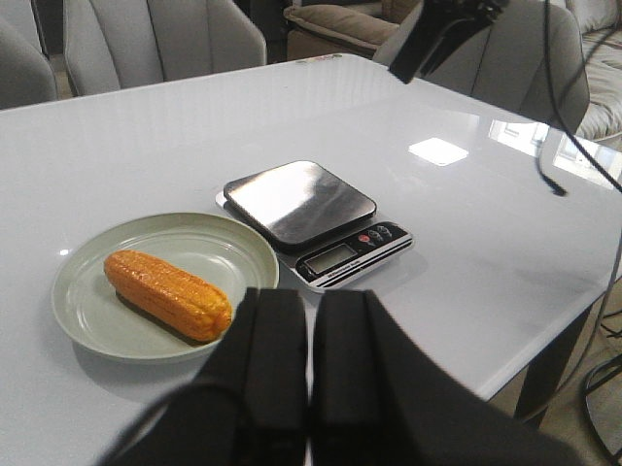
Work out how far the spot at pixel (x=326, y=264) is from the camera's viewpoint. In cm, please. 47.5 cm
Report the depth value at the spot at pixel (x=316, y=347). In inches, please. 3.7 in
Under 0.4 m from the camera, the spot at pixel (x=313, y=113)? No
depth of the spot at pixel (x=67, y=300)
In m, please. 0.420 m
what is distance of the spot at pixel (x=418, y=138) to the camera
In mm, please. 802 mm
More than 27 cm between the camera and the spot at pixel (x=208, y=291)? Yes
